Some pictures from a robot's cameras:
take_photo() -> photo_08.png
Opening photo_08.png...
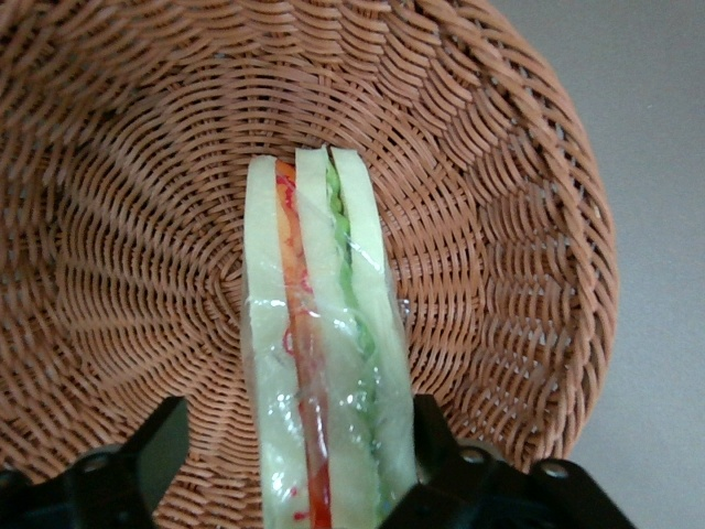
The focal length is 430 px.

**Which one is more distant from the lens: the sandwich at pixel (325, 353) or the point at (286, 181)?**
The point at (286, 181)

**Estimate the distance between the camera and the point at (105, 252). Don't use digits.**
Twenty-one centimetres

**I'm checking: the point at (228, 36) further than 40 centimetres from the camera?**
No

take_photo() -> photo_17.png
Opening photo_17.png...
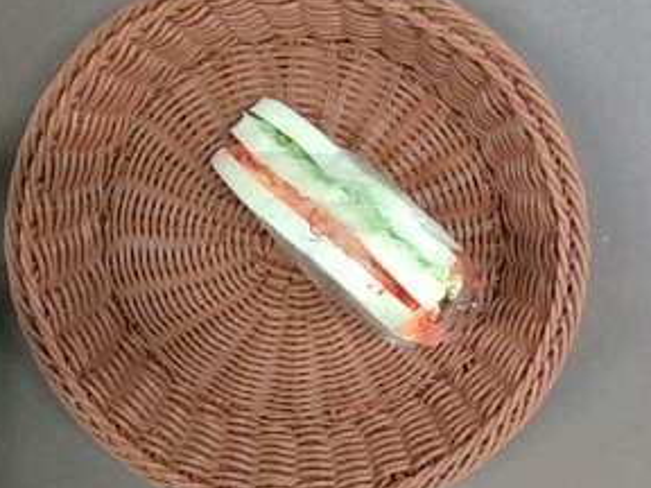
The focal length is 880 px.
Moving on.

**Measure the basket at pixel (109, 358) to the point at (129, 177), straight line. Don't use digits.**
Ten centimetres

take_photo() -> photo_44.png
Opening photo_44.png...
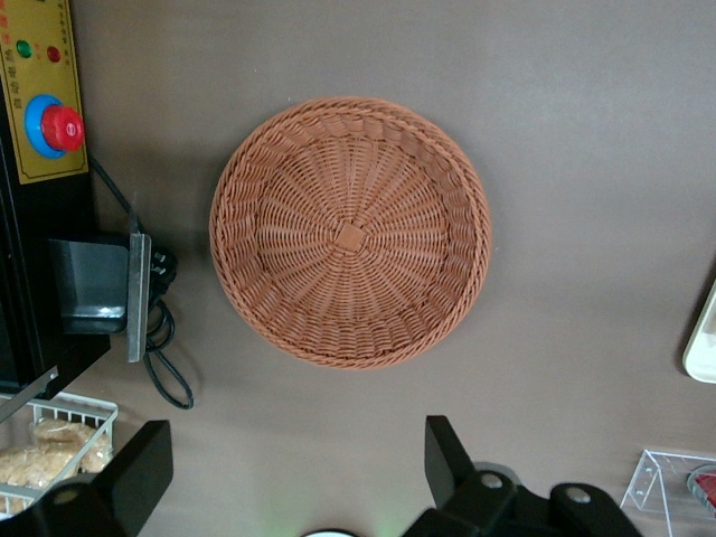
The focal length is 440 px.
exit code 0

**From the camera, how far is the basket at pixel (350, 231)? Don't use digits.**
Forty-nine centimetres

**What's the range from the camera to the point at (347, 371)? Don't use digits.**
Fifty-seven centimetres

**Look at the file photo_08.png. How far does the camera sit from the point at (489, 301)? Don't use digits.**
Twenty-one centimetres

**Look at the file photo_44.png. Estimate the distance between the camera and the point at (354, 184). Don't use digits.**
Forty-seven centimetres

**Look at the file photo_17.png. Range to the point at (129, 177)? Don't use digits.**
Forty-eight centimetres

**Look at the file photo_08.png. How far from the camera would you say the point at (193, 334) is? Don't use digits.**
Twenty-two centimetres

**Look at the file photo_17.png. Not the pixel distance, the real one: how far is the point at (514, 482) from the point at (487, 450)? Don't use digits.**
Eight centimetres

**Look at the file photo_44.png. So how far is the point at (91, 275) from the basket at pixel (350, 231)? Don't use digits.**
Twenty-nine centimetres

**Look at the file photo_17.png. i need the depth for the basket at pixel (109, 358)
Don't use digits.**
Forty-nine centimetres

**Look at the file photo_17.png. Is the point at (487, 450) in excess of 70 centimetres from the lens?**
No

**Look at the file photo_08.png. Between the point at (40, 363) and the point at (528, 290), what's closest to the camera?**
The point at (528, 290)

